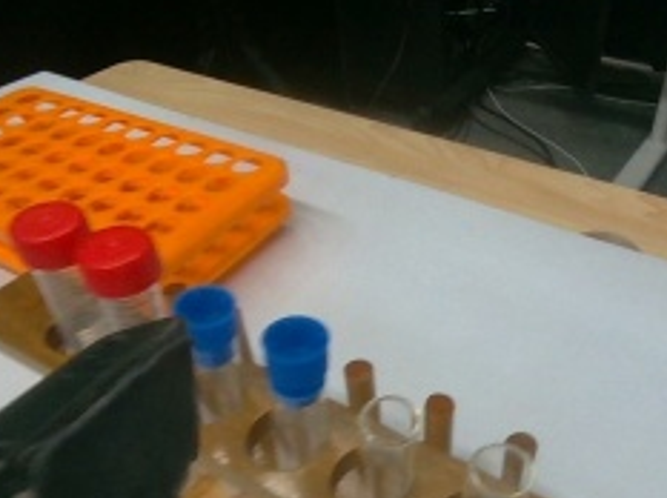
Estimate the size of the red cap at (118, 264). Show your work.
True size ≈ 2.0 cm
Endpoints: (118, 227), (118, 296)
Apparent size = 296 - 227 = 69 px
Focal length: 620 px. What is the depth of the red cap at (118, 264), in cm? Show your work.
Depth = focal length * true size / apparent size = 620 * 2.0 / 69 = 18.0 cm
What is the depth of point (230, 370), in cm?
17.8
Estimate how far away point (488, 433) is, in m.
0.280
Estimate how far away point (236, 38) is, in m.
1.546
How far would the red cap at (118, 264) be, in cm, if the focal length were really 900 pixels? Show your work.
Depth = focal length * true size / apparent size = 900 * 2.0 / 69 = 26.1 cm
